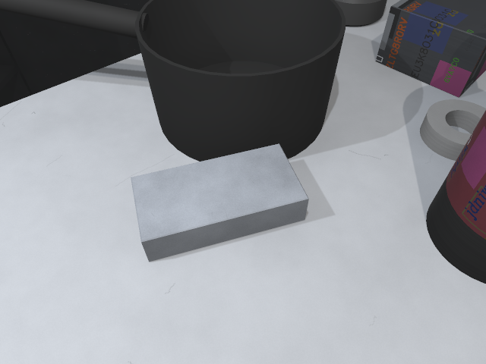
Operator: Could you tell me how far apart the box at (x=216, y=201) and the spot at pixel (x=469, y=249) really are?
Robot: It comes to 6.8 inches.
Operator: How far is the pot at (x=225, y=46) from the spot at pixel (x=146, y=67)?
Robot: They're about 5.5 inches apart.
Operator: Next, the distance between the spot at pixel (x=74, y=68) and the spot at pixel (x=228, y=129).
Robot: My estimate is 40.4 inches.
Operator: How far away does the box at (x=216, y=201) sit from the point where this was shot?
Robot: It's roughly 10.9 inches from the lens.
